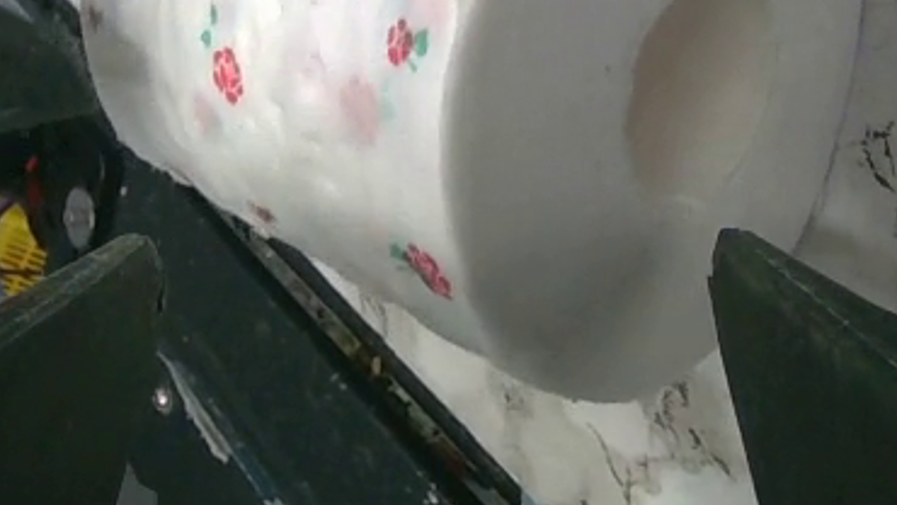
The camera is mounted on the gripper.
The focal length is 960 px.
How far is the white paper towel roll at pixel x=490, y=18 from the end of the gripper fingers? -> Distance is 1.9 inches.
